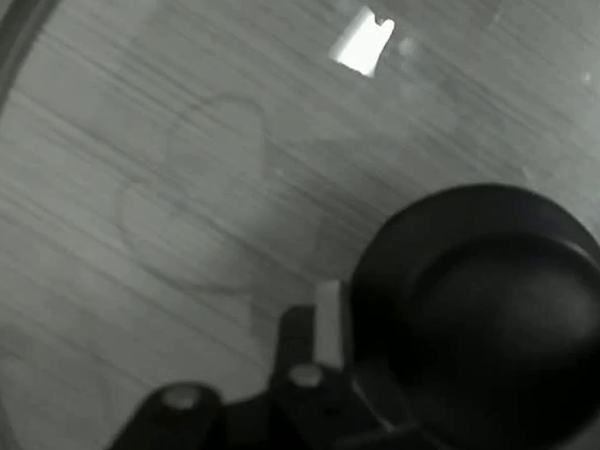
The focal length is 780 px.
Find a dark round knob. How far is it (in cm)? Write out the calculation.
Location: (482, 277)
Endpoints: (396, 216), (592, 419)
Size in the image = √((592 - 396)² + (419 - 216)²) = 282 px
True size ≈ 5.6 cm
Distance from the camera = focal length × true size / size in the image = 780 × 5.6 / 282 = 15.5 cm
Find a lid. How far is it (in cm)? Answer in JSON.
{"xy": [311, 41], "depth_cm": 18.8}
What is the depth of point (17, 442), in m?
0.20
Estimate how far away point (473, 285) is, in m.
0.15
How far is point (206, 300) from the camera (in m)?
0.20
